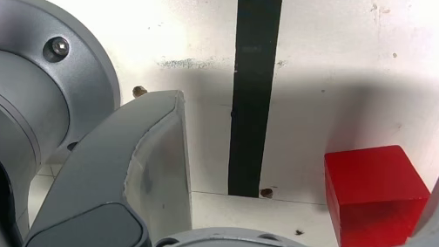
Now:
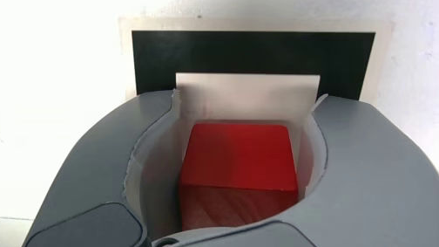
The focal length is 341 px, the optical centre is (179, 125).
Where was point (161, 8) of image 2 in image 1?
out of view
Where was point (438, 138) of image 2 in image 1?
out of view
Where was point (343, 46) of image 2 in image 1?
out of view
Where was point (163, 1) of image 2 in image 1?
out of view
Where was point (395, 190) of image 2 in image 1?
out of view
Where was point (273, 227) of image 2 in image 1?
on the gripper
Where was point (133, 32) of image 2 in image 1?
out of view
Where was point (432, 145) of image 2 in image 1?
out of view
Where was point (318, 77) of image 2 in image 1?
out of view
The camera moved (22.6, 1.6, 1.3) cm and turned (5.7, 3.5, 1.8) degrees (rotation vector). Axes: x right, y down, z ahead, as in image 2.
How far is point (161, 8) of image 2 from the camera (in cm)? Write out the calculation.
Match in image 1: out of view, so can't triangulate
Depth: about 13.6 cm
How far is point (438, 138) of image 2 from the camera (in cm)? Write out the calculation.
Match in image 1: out of view, so can't triangulate
Depth: about 15.1 cm
